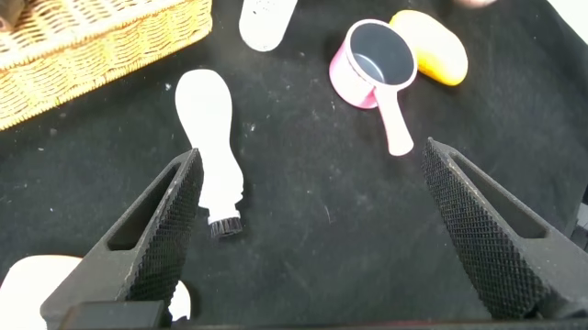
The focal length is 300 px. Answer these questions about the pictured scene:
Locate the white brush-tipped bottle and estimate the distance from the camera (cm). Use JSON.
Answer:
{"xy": [207, 119], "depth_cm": 25.9}

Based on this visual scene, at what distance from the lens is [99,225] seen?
23.5cm

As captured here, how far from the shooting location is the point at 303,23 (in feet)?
1.206

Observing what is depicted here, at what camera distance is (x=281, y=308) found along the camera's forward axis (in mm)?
253

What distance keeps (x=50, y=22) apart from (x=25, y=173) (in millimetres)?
135

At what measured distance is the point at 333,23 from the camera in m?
0.383

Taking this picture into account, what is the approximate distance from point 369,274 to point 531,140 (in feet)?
1.117

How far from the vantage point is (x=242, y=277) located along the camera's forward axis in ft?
0.831

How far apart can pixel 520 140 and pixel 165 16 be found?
1.567 feet

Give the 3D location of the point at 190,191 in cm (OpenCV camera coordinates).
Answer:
(-3.5, 1.0, 10.5)

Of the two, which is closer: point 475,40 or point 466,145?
point 466,145

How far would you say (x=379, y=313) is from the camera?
27.6cm

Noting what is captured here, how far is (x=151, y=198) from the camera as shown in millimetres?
88

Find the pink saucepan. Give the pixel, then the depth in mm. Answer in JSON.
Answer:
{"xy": [372, 60], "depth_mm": 360}

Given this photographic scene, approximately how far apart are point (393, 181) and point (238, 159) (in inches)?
6.83

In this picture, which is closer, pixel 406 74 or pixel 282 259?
pixel 282 259

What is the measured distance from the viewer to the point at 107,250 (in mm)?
72

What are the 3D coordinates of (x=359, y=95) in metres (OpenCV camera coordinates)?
(0.079, -0.076, 0.329)
